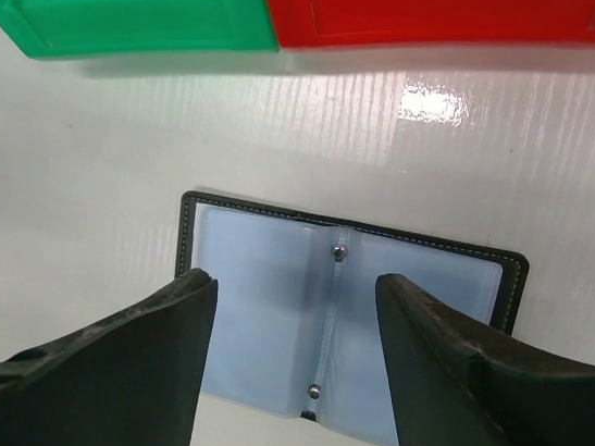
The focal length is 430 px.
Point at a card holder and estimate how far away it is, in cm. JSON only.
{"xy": [296, 347], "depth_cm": 20.6}
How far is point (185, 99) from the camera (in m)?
0.21
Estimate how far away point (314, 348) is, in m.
0.20
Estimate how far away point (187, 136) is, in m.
0.21
